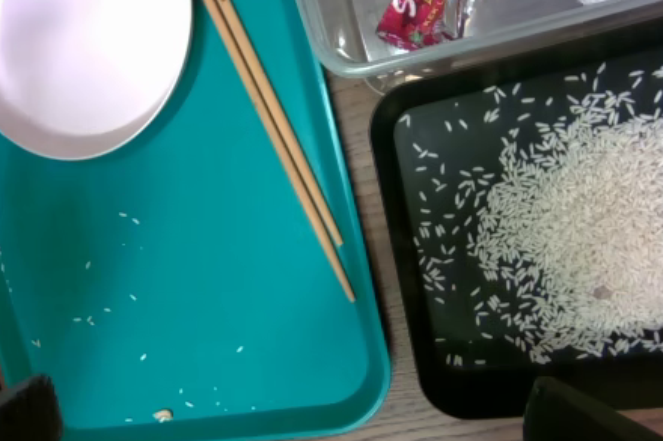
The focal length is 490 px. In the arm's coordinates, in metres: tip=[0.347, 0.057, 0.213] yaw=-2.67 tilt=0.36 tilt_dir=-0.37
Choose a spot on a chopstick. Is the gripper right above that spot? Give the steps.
Chopstick: pixel (326, 246)
Spot straight below the gripper: (375, 225)
Error right in the image ~ -0.031 m
Error up in the image ~ -0.014 m
Image right, in the arm's axes = (cos(yaw), sin(yaw)) = (cos(-2.67), sin(-2.67)) = (-0.891, -0.454)
Image up, in the arm's axes = (-sin(yaw), cos(yaw)) = (0.454, -0.891)
Move = error right * image right + error up * image up = -0.031 * (-0.891, -0.454) + (-0.014) * (0.454, -0.891) = (0.021, 0.027) m
Goal = tip + move = (0.347, 0.057) + (0.021, 0.027) = (0.368, 0.084) m
Distance to move = sqrt(0.021**2 + 0.027**2) = 0.034 m
Lined up (within 0.02 m)? 0.034 >= 0.02, so no
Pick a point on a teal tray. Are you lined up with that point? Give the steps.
Teal tray: pixel (265, 351)
Spot straight below the gripper: (375, 225)
Error right in the image ~ -0.072 m
Error up in the image ~ -0.090 m
Image right, in the arm's axes = (cos(yaw), sin(yaw)) = (cos(-2.67), sin(-2.67)) = (-0.891, -0.454)
Image up, in the arm's axes = (-sin(yaw), cos(yaw)) = (0.454, -0.891)
Move = error right * image right + error up * image up = -0.072 * (-0.891, -0.454) + (-0.090) * (0.454, -0.891) = (0.023, 0.113) m
Goal = tip + move = (0.347, 0.057) + (0.023, 0.113) = (0.370, 0.170) m
Distance to move = sqrt(0.023**2 + 0.113**2) = 0.115 m
Lined up (within 0.02 m)? 0.115 >= 0.02, so no
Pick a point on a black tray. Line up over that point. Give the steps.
Black tray: pixel (636, 381)
Spot straight below the gripper: (375, 225)
Error right in the image ~ 0.147 m
Error up in the image ~ -0.079 m
Image right, in the arm's axes = (cos(yaw), sin(yaw)) = (cos(-2.67), sin(-2.67)) = (-0.891, -0.454)
Image up, in the arm's axes = (-sin(yaw), cos(yaw)) = (0.454, -0.891)
Move = error right * image right + error up * image up = 0.147 * (-0.891, -0.454) + (-0.079) * (0.454, -0.891) = (-0.167, 0.004) m
Goal = tip + move = (0.347, 0.057) + (-0.167, 0.004) = (0.180, 0.061) m
Distance to move = sqrt((-0.167)**2 + 0.004**2) = 0.167 m
Lined up before the move (within 0.02 m)? 0.167 >= 0.02, so no
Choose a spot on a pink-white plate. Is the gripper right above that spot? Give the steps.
Pink-white plate: pixel (71, 23)
Spot straight below the gripper: (375, 225)
Error right in the image ~ -0.210 m
Error up in the image ~ 0.132 m
Image right, in the arm's axes = (cos(yaw), sin(yaw)) = (cos(-2.67), sin(-2.67)) = (-0.891, -0.454)
Image up, in the arm's axes = (-sin(yaw), cos(yaw)) = (0.454, -0.891)
Move = error right * image right + error up * image up = -0.210 * (-0.891, -0.454) + 0.132 * (0.454, -0.891) = (0.247, -0.022) m
Goal = tip + move = (0.347, 0.057) + (0.247, -0.022) = (0.594, 0.035) m
Distance to move = sqrt(0.247**2 + (-0.022)**2) = 0.248 m
Lined up (within 0.02 m)? 0.248 >= 0.02, so no
